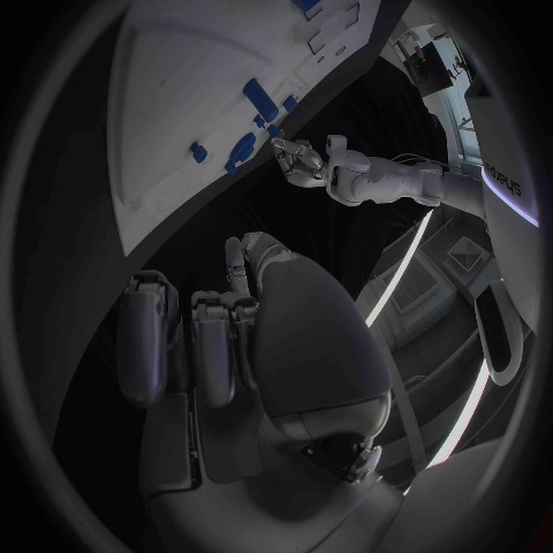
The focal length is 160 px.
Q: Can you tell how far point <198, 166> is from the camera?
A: 18.8 centimeters or so.
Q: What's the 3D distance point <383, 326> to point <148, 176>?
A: 236.5 centimeters
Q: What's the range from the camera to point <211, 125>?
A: It's about 11.5 centimeters away.
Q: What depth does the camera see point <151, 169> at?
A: Around 9.0 centimeters.
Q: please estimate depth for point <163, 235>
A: 26.0 centimeters.
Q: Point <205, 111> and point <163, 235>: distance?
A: Straight line: 23.9 centimeters.
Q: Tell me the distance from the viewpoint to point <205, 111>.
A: The camera is 9.2 centimeters from point <205, 111>.
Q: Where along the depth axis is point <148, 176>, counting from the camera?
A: It's about 9.1 centimeters away.
